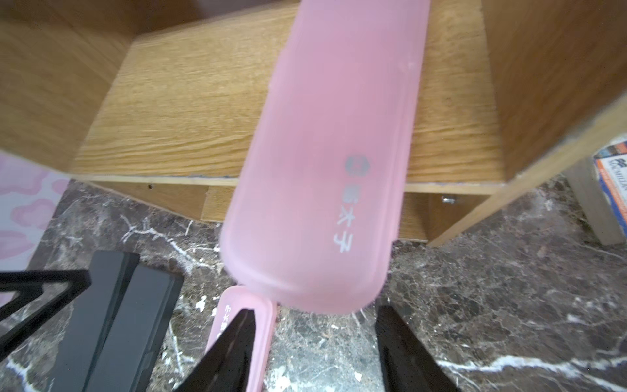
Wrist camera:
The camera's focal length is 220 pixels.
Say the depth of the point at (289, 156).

10.5 centimetres

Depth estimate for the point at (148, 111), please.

18.1 centimetres

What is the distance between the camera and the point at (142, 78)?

19.9 centimetres

